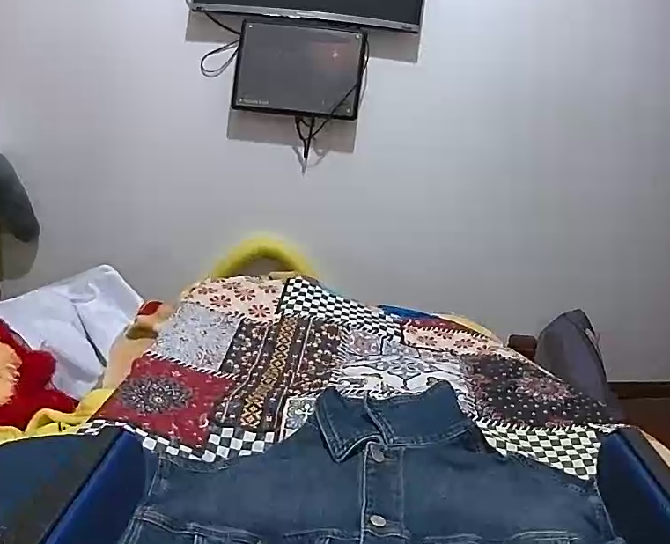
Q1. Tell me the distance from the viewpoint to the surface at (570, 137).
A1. About 179.4cm.

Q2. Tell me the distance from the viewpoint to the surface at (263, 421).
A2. About 69.1cm.

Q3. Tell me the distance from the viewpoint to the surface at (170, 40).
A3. About 164.7cm.

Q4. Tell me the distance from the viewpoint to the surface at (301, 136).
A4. About 175.7cm.

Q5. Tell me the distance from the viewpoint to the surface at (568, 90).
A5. About 174.9cm.

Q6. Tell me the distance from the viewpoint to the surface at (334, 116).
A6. About 167.6cm.

